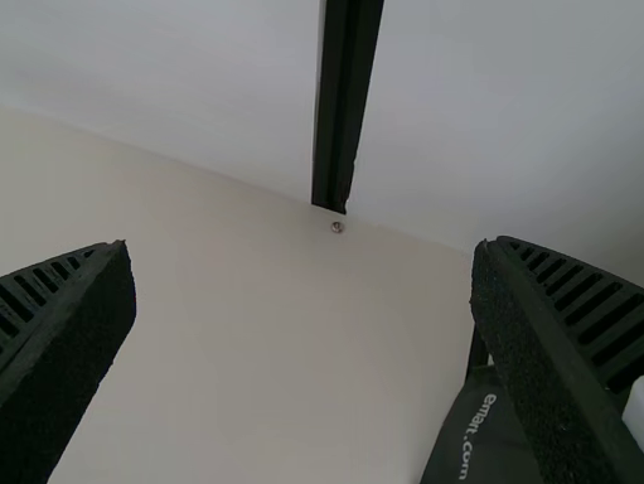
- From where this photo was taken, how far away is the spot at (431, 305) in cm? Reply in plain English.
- 48.5 centimeters, roughly.
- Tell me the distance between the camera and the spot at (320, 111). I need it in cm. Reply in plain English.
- Somewhere near 41.5 centimeters.
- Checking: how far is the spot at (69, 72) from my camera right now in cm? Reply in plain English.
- 49.3 centimeters or so.
